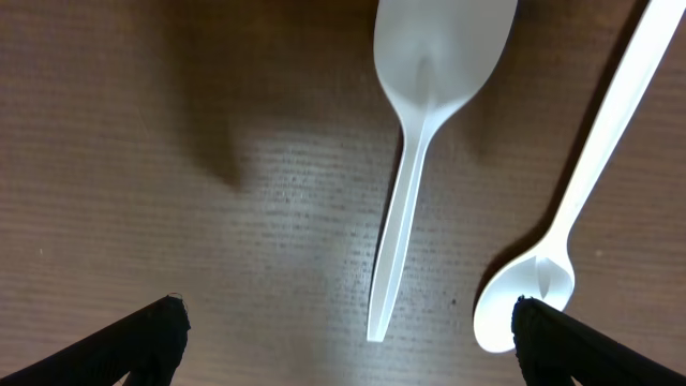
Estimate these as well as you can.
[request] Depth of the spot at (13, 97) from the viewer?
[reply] 0.117 m
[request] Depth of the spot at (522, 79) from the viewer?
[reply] 0.114 m
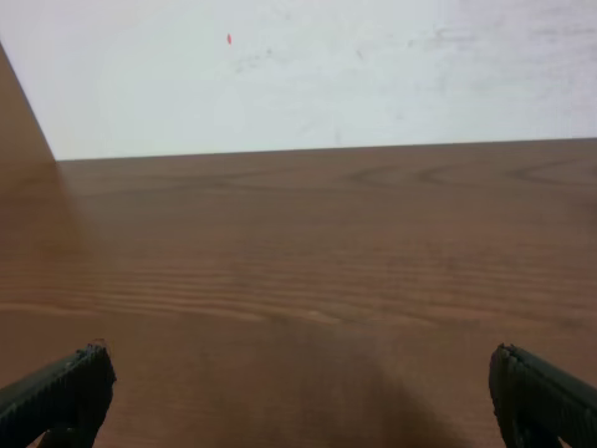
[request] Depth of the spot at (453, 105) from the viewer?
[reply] 0.546 m
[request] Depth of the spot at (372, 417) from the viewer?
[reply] 0.254 m
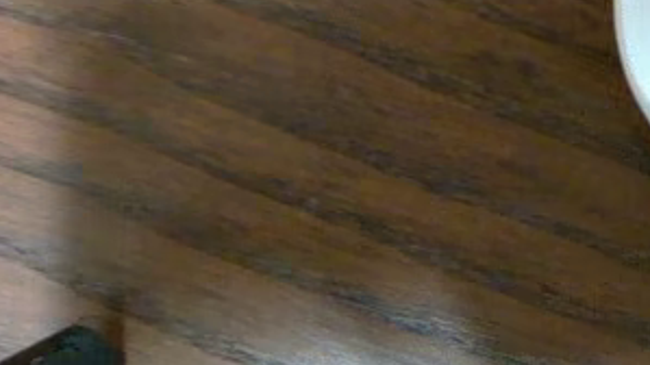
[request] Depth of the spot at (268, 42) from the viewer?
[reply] 0.095 m
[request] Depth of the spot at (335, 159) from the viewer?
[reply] 0.097 m
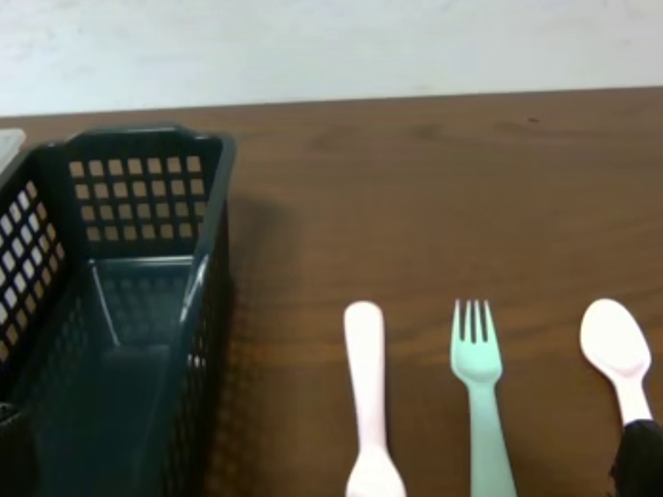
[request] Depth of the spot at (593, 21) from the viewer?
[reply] 0.567 m
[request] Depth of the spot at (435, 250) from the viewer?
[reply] 0.406 m
